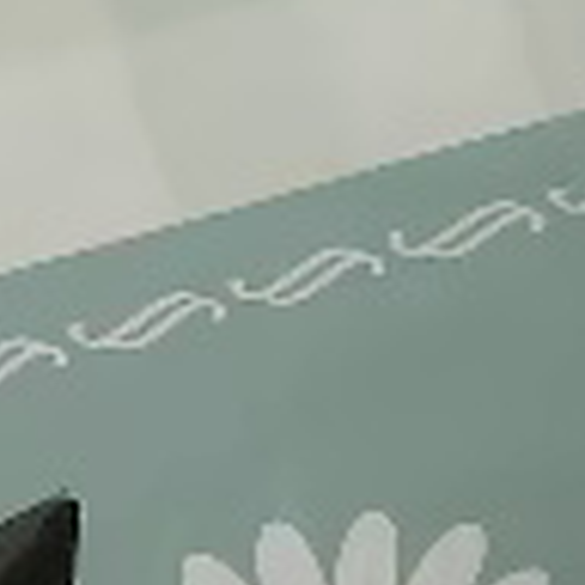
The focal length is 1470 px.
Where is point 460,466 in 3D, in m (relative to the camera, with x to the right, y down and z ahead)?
(0.037, 0.038, 0.320)

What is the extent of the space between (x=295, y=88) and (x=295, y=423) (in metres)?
0.072

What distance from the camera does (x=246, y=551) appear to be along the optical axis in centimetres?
32.5

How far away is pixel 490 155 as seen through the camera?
0.301 meters

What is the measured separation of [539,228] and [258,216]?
0.192 ft

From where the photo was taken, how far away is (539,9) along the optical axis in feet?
0.960

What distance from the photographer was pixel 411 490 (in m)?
0.321

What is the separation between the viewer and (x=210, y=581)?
326 mm

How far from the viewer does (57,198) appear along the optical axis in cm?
30.1

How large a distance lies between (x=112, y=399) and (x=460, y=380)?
74mm

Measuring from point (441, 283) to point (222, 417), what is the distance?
0.181ft

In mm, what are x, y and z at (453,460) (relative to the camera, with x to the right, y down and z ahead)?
(35, 37, 319)

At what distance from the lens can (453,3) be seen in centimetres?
29.2

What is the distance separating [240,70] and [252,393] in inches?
2.71

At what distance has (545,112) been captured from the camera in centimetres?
29.8

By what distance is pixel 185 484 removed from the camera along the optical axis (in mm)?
320

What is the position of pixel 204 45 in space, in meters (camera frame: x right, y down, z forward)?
(-0.017, -0.049, 0.293)

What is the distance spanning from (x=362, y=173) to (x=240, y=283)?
0.034 meters
